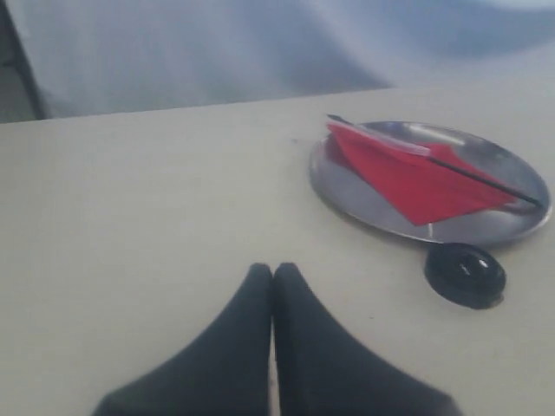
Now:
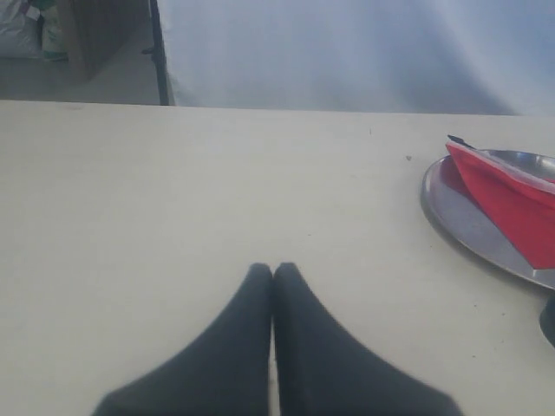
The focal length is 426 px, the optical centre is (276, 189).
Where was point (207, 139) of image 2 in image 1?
[85, 150]
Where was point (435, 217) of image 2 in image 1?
[324, 194]
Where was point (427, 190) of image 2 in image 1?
[315, 169]
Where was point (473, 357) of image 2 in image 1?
[369, 318]
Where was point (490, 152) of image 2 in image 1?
[365, 125]
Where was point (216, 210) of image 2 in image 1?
[101, 224]
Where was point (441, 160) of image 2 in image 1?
[324, 139]
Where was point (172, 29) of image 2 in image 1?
[30, 37]
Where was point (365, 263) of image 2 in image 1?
[263, 250]
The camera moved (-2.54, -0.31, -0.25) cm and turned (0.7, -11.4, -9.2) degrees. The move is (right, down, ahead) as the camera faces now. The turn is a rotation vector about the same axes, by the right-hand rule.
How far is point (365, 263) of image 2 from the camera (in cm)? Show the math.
In image 1: (263, 250)
Lens distortion: small
Without the rotation = (263, 250) rotated by (-0.7, 11.4, 9.2) degrees = (338, 260)
Shift in x = 338 − 365 = -27 px
Pixels from centre = 338 − 276 = 62 px
Depth = (focal length × move right − pixels from centre × move ahead) / shift = (426 × (-2.54) − 62 × (-0.25)) / (-27) = (-1082.04 − (-15.5)) / (-27) = -1066.54 / (-27) = 39.5 cm
